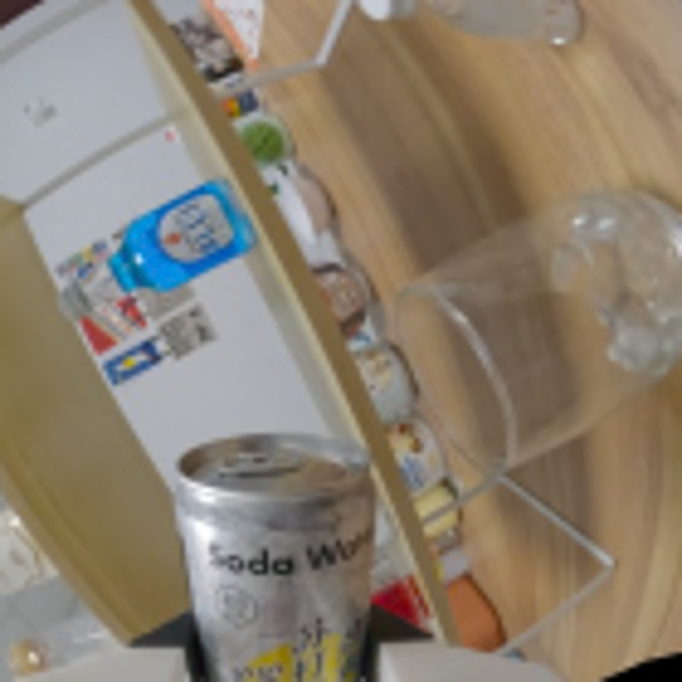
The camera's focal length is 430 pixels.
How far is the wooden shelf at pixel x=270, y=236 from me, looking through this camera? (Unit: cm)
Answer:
16.8 cm.
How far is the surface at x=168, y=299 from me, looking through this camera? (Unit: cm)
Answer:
186.8 cm.
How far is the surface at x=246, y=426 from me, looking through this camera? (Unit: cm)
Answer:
202.3 cm.
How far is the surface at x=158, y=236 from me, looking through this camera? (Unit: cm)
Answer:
17.0 cm.
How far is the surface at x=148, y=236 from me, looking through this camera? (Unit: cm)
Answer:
17.0 cm.
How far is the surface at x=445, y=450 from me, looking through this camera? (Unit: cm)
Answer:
62.2 cm.
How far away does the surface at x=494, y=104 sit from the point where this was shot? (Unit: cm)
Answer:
20.8 cm.
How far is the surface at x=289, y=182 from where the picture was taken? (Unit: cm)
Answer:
58.9 cm.
